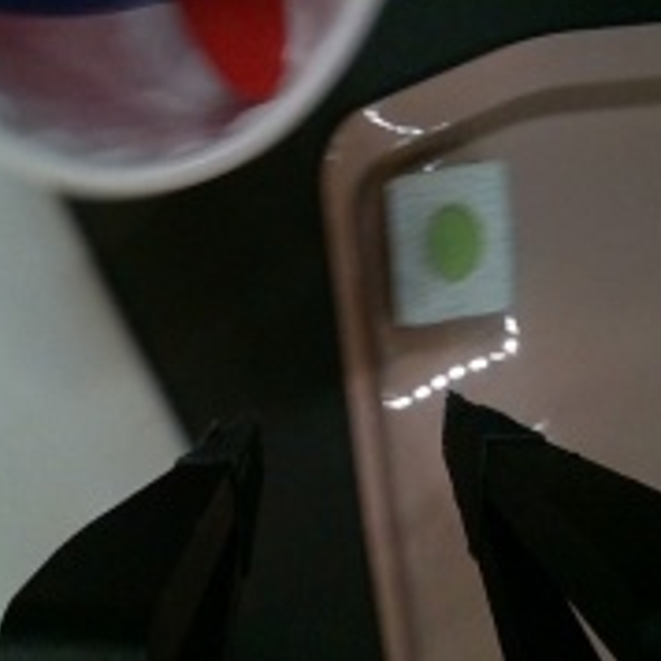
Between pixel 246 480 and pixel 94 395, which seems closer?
pixel 246 480

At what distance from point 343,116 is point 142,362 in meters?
0.110

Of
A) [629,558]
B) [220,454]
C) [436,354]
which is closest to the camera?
[629,558]

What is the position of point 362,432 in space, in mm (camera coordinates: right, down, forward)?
(13, 31, 237)

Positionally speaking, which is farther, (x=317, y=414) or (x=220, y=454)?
(x=317, y=414)

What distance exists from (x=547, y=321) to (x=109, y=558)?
0.634 feet

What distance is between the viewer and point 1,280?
0.237 m

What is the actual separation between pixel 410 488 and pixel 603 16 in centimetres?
15.5

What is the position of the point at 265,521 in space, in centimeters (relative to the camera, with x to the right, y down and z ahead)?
(-2.7, 6.1, 24.2)

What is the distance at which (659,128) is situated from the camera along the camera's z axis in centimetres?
22.4

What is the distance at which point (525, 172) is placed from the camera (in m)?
0.227

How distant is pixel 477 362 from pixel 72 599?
0.186m

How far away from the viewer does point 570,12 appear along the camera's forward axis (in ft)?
0.731

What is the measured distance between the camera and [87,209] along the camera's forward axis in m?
0.234

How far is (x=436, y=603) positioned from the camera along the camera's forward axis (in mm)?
242

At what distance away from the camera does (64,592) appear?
7.4cm

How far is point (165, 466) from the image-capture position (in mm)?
242

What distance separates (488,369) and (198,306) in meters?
0.119

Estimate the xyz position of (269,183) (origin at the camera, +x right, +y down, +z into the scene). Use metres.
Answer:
(-0.024, -0.043, 0.231)

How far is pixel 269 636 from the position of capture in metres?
0.247

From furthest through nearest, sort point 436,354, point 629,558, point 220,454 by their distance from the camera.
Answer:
point 436,354 → point 220,454 → point 629,558

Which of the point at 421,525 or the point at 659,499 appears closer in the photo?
the point at 659,499

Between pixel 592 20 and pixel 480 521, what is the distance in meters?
0.168
